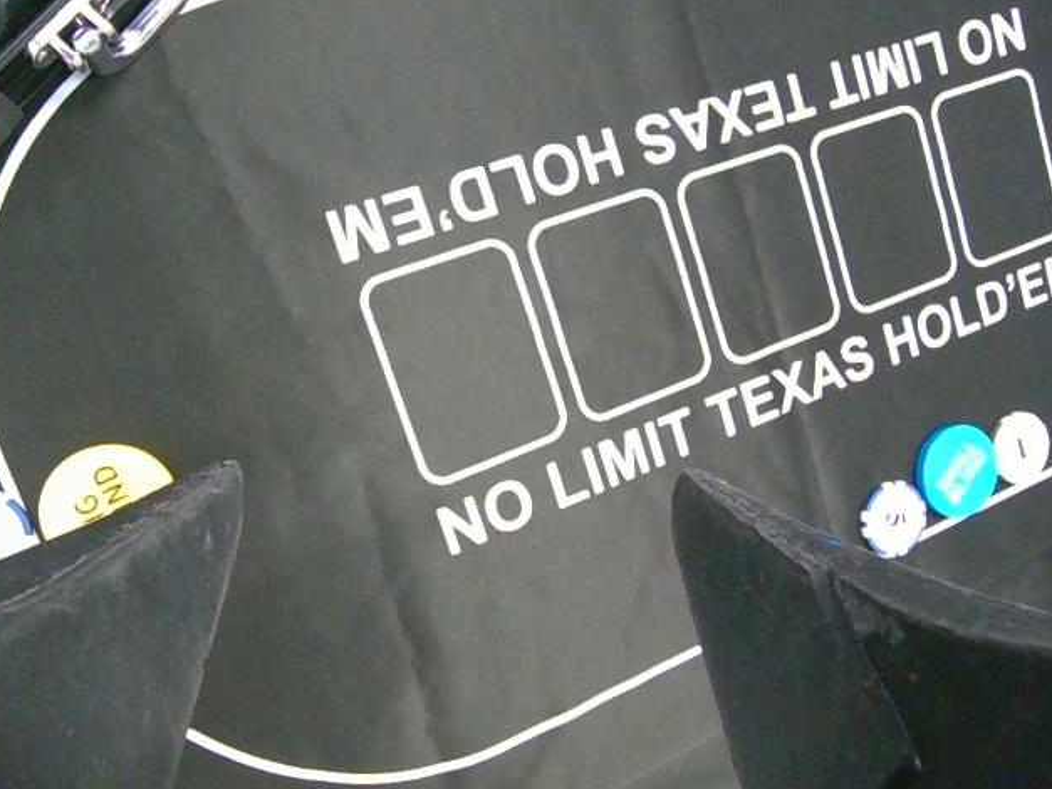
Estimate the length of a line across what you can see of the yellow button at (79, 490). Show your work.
Actual span: about 4.7 cm
Opposite edges: (36, 512), (151, 454)
Apparent span = sqrt((151 - 36)^2 + (512 - 454)^2) = 129 px
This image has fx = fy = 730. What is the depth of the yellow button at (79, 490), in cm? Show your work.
Depth = focal length * actual span / apparent span = 730 * 4.7 / 129 = 26.6 cm
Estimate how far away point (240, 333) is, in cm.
29.3
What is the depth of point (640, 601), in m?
0.344
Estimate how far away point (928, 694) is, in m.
0.067
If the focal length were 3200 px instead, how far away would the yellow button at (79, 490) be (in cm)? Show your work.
Depth = focal length * actual span / apparent span = 3200 * 4.7 / 129 = 116.6 cm
